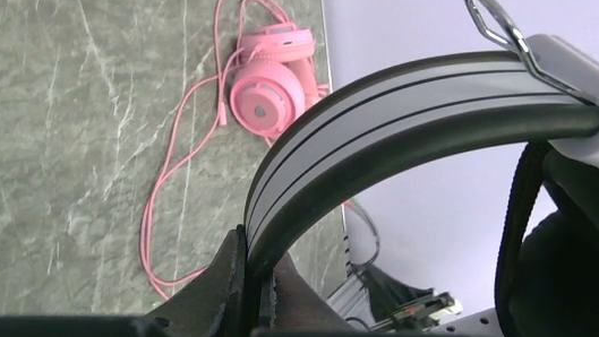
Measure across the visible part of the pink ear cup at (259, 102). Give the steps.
Real size ≈ 9.8 cm
Endpoints: (240, 122), (291, 71)
Size in the image = sqrt((291 - 240)^2 + (122 - 71)^2) = 72 px
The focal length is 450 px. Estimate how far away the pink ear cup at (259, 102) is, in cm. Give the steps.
Distance from the camera = focal length * real size / size in the image = 450 * 9.8 / 72 = 61.2 cm
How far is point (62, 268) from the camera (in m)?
0.414
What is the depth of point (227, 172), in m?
0.615
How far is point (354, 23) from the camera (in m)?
0.899
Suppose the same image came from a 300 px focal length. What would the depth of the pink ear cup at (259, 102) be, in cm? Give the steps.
Distance from the camera = focal length * real size / size in the image = 300 * 9.8 / 72 = 40.8 cm
